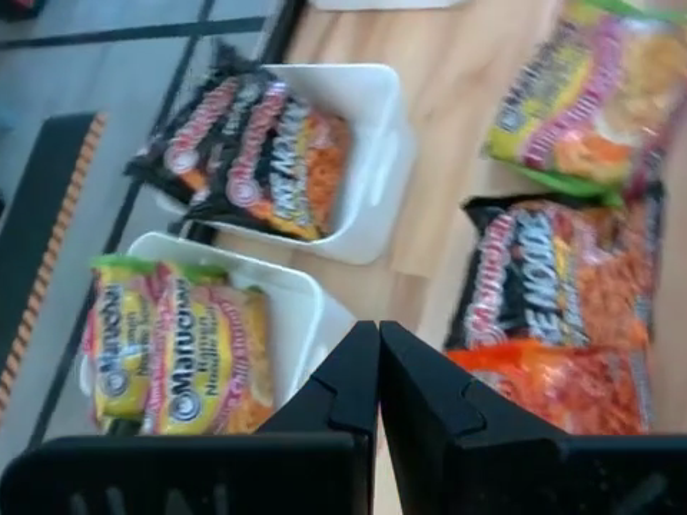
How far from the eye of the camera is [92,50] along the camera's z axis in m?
2.304

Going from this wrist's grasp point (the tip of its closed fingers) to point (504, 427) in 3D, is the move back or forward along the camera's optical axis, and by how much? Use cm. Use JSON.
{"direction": "back", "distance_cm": 5.0}

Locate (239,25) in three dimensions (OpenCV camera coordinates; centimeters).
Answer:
(-42.0, -93.9, 186.0)

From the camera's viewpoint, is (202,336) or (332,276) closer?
(202,336)

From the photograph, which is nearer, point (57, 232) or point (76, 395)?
point (76, 395)

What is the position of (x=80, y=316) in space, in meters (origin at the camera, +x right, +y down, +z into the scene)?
(-1.017, 0.230, 1.754)

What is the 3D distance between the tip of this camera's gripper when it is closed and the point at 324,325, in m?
0.196

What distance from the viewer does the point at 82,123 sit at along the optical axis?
212.8 centimetres

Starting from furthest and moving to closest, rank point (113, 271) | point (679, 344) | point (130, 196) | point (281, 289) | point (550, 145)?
point (130, 196) → point (281, 289) → point (113, 271) → point (550, 145) → point (679, 344)

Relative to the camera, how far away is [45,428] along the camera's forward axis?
165.9cm

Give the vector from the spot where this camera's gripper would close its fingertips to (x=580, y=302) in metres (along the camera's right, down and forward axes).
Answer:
(0.134, 0.007, 0.168)

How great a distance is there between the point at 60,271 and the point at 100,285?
1825 mm

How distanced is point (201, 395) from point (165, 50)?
212.2cm

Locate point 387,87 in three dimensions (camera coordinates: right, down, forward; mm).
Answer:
(32, -127, 349)

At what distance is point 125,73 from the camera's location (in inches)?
83.37

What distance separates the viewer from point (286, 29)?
1.638ft

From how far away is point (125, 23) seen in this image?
2249 millimetres

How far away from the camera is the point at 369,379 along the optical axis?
0.074 m

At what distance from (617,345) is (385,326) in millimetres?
224

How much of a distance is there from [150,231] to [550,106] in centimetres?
164.7

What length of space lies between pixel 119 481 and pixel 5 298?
243.7cm

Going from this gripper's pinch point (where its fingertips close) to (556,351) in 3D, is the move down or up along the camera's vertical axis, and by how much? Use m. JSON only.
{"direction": "down", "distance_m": 0.030}

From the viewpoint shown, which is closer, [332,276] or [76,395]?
[332,276]

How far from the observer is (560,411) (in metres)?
0.237

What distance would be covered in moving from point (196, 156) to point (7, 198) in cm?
238.8

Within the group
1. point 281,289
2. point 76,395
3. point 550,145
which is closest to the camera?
point 550,145

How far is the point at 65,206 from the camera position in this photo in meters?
1.990
